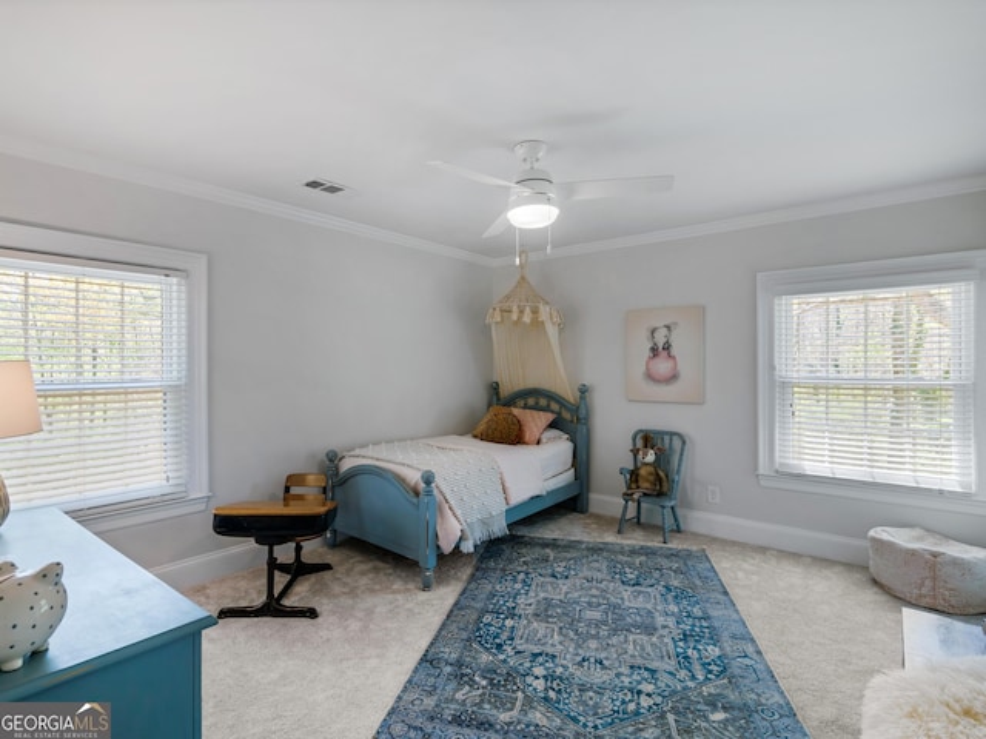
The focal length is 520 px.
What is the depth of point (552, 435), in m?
4.770
